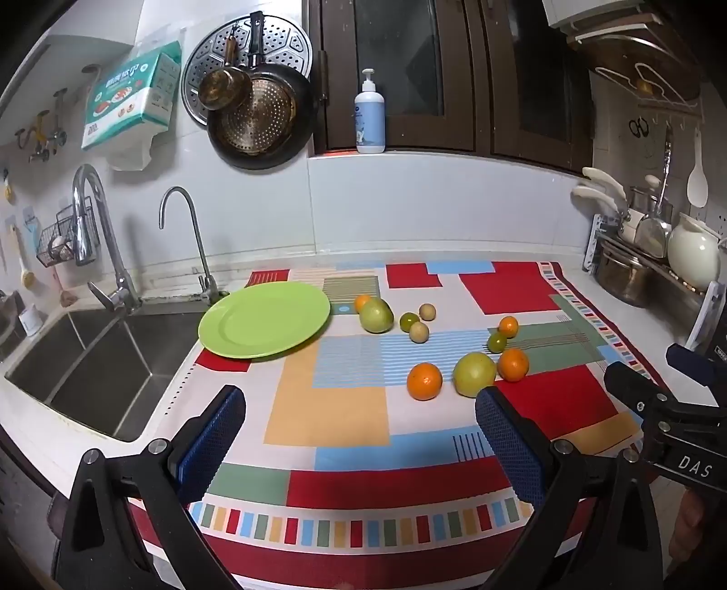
Input: Give the depth of the point at (x=340, y=323) relative to the camera.
Output: around 433 mm
Input: Which is nearest the camera out of the point at (x=306, y=529) and the point at (x=441, y=303)?
Output: the point at (x=306, y=529)
Input: The point at (x=371, y=373) vs the point at (x=137, y=236), which is nearer the lens?
Output: the point at (x=371, y=373)
Input: The point at (x=430, y=96) is how far from the camera?
Output: around 480 mm
Input: Is the point at (x=307, y=124) nearer than 600 mm to the camera or not?
Output: yes
Input: In the actual world, the point at (x=371, y=373) is how far from the point at (x=430, y=96)?
Output: around 591 mm
